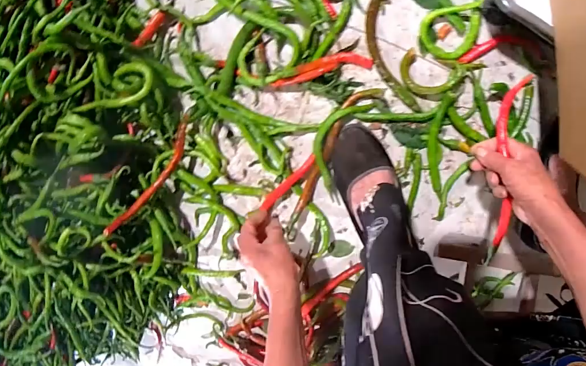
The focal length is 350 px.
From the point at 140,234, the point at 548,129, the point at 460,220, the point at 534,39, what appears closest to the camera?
the point at 534,39

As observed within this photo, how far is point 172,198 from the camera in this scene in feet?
1.931

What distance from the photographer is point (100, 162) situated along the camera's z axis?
48.0 cm

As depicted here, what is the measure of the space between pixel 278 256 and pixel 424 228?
25.0 centimetres

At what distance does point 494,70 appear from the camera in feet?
1.383

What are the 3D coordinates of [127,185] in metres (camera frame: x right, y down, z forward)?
(-0.287, -0.005, 0.557)

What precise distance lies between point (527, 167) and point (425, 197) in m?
0.213

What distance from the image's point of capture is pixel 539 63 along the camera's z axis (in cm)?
40.0

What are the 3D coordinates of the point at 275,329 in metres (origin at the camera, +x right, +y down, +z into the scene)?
(-0.027, 0.178, 0.408)

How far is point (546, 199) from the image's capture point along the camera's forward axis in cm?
29.0

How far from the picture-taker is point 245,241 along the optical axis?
49.4 cm

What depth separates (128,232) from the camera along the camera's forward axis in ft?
1.919

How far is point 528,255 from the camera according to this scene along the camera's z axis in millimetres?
517

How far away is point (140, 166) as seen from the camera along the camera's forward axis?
0.565 metres

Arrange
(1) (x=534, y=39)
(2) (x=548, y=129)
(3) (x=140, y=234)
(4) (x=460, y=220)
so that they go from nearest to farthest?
(1) (x=534, y=39) < (2) (x=548, y=129) < (4) (x=460, y=220) < (3) (x=140, y=234)

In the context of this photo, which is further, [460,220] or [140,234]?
[140,234]

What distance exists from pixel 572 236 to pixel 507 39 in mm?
293

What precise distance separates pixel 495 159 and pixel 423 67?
169 mm

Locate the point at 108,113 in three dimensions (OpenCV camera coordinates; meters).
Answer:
(-0.299, -0.117, 0.500)

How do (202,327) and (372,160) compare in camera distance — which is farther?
(202,327)

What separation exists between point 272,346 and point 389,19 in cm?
44.9

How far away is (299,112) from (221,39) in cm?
16.3

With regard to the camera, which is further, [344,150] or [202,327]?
[202,327]
